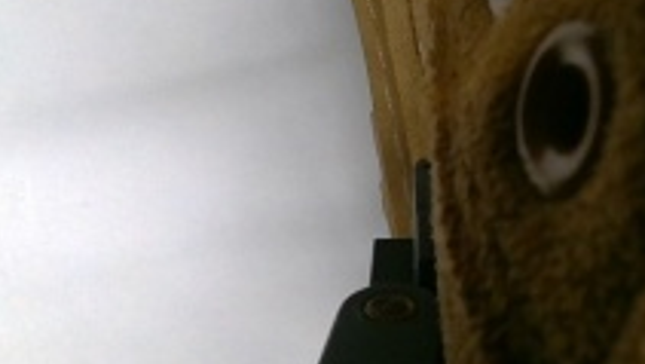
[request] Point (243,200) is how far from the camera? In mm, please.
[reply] 210 millimetres
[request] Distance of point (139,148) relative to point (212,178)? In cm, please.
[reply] 2.3 centimetres
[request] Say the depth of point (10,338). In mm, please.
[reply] 223 millimetres
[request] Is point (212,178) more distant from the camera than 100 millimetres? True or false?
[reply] True
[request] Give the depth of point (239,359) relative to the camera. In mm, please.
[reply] 224 millimetres
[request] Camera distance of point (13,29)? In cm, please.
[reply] 19.9 centimetres
